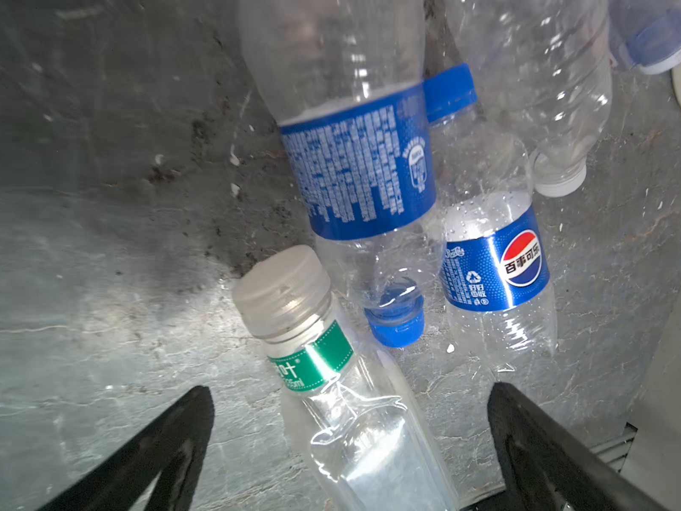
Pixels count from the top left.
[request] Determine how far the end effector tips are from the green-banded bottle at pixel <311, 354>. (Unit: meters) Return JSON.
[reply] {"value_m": 0.030}
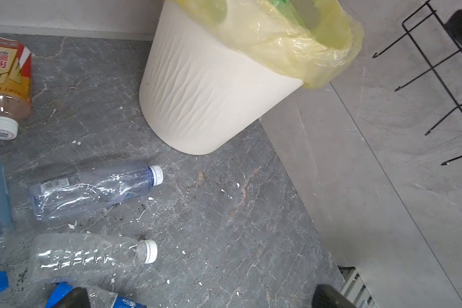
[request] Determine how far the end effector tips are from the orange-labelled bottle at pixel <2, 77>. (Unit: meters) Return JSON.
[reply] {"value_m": 0.379}
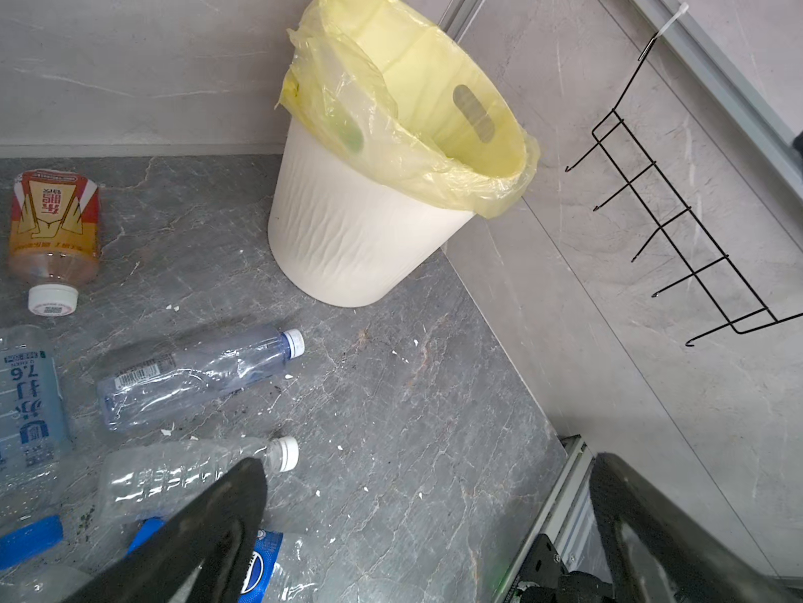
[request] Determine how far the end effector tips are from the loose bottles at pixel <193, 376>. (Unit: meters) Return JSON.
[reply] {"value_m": 0.328}
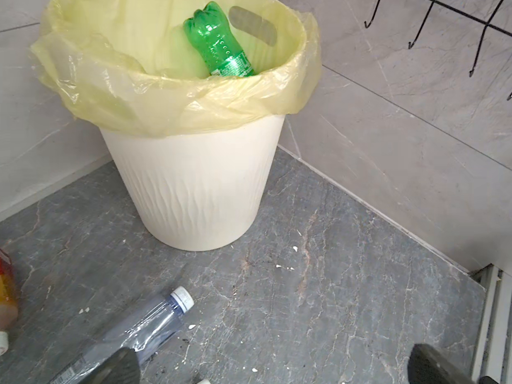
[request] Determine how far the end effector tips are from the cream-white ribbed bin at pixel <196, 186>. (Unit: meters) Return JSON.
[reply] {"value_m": 0.267}
